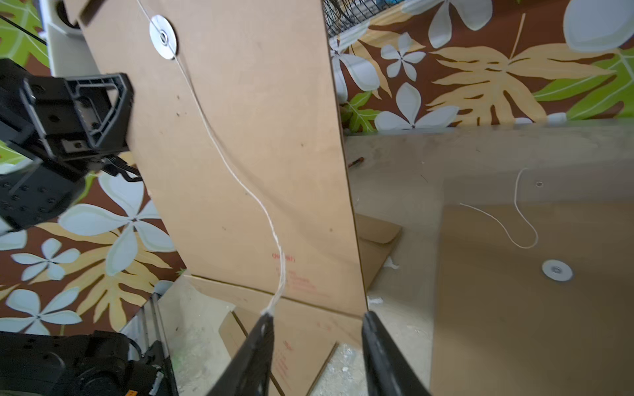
- the round disc at (555, 268) horizontal side vs hand: Right
- end effector to the round disc at (555, 268) axial: 14 cm
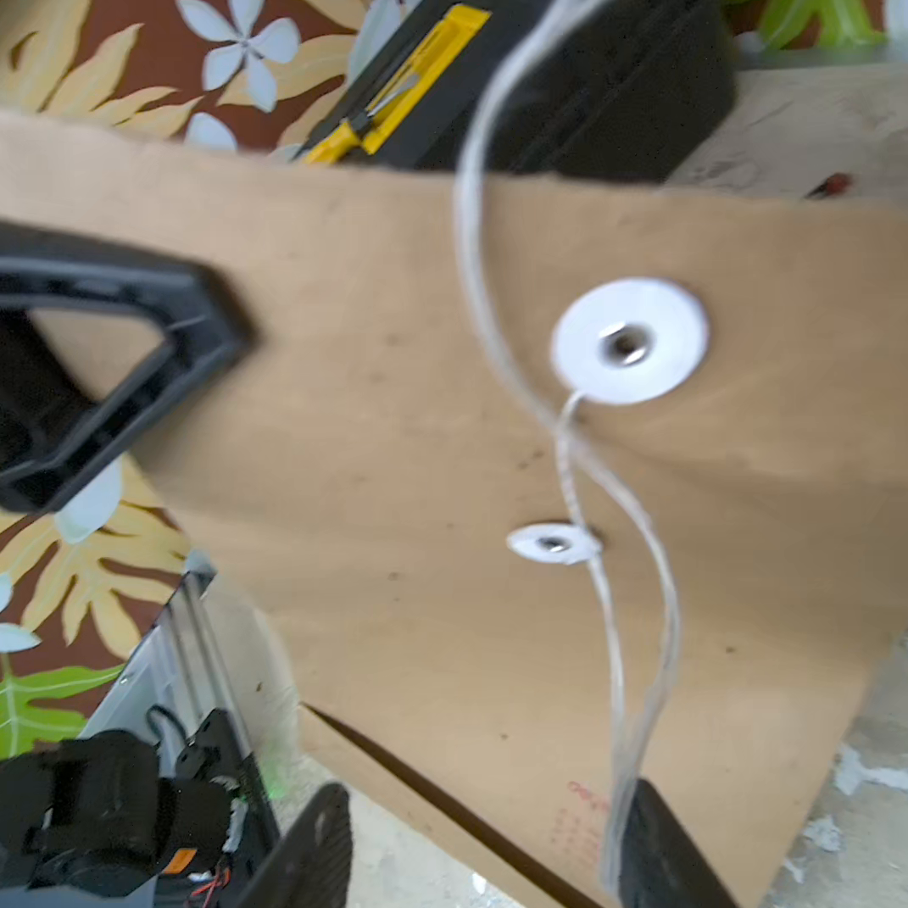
- the round white fastener at (631, 335) horizontal side vs hand: Right
- end effector to the round white fastener at (631, 335) axial: 3 cm
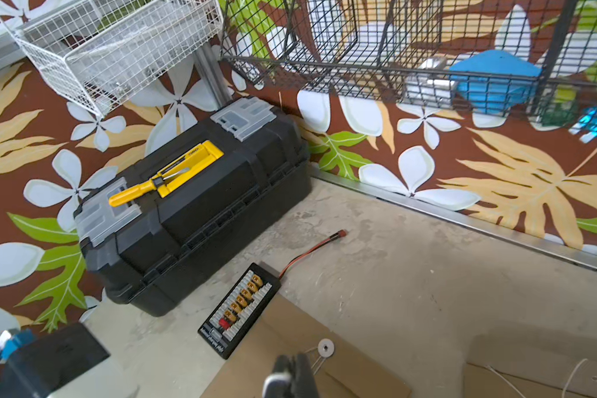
- the black connector board at (227, 325) horizontal side vs hand: Left
- end effector to the black connector board at (227, 325) axial: 28 cm
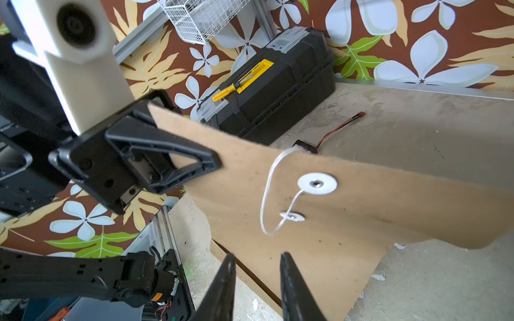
- the round white fastener at (316, 183) horizontal side vs hand: Right
- end effector to the round white fastener at (316, 183) axial: 4 cm
